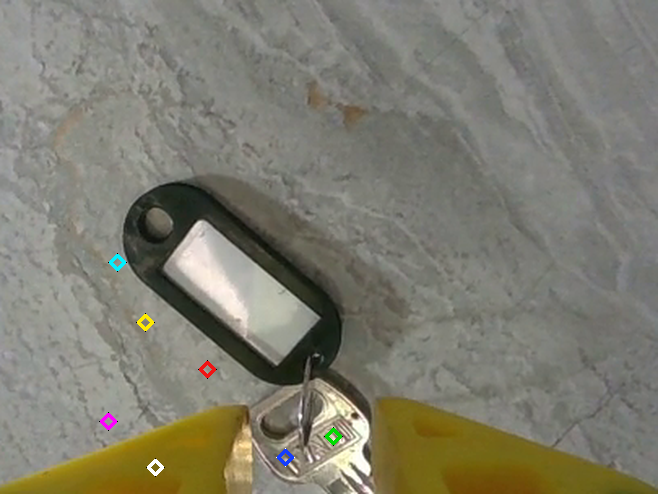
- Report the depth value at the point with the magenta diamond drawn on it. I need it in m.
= 0.139
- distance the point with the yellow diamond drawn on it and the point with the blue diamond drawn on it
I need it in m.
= 0.040
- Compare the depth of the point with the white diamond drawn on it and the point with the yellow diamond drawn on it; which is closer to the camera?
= point with the white diamond drawn on it
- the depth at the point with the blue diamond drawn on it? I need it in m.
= 0.136
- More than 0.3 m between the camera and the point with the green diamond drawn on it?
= no
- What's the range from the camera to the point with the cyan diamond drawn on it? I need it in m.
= 0.127
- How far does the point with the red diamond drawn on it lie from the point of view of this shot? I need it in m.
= 0.132
